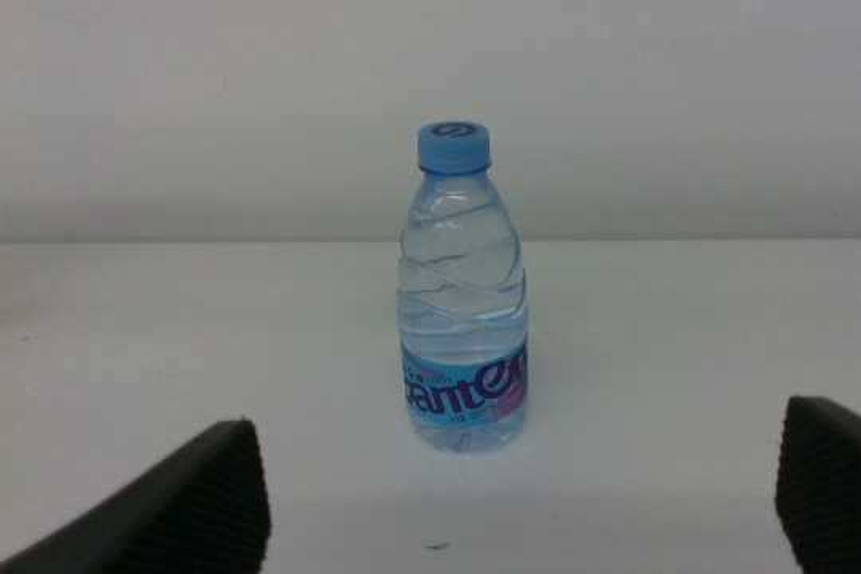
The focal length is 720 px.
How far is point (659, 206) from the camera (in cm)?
61.4
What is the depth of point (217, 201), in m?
0.619
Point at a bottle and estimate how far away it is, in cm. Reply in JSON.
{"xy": [463, 311], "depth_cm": 31.8}
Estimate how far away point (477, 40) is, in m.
0.550
